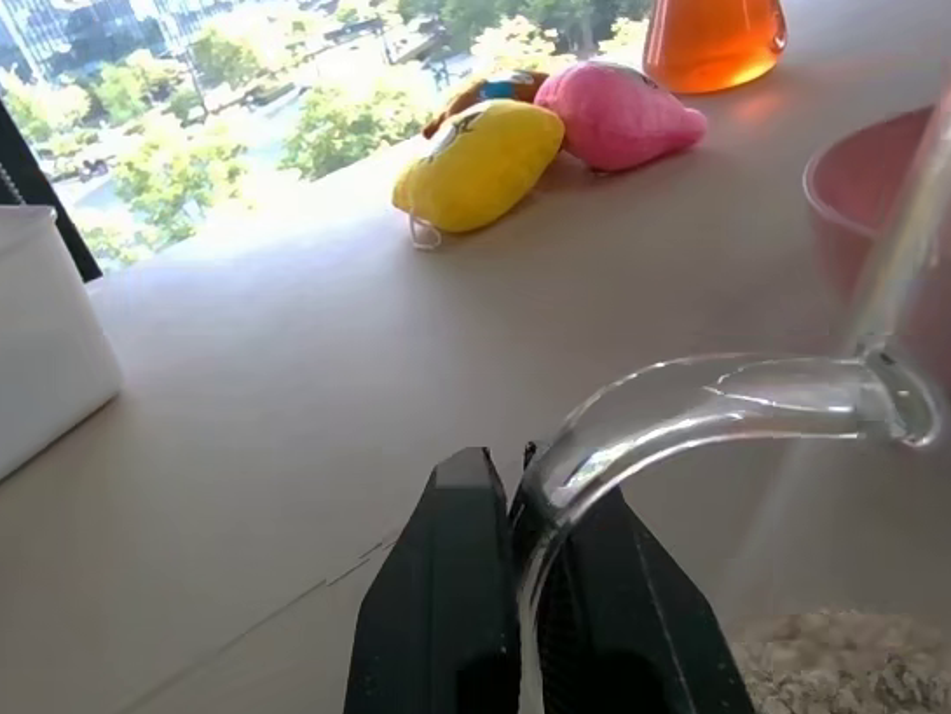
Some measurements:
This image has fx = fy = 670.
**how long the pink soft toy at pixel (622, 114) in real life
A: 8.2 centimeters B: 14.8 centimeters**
A

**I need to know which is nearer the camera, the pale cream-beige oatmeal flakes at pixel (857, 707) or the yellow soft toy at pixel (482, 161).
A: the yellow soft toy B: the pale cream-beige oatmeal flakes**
B

